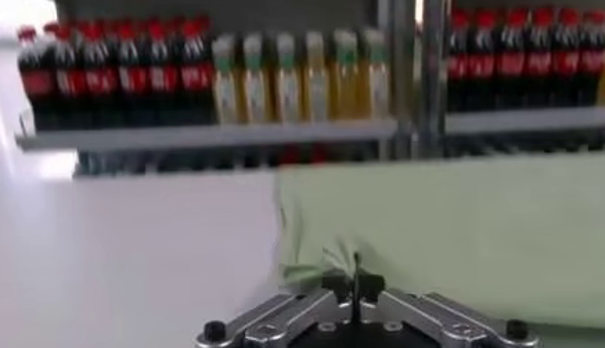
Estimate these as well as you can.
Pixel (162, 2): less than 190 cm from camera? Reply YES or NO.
YES.
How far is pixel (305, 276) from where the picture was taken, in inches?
Around 13.8 in.
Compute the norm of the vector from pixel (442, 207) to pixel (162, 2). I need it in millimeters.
Around 1139 mm.
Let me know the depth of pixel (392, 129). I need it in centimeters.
Around 108.8 cm.
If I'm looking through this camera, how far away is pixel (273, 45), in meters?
Around 1.104 m.
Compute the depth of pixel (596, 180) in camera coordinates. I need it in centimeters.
Around 49.4 cm.
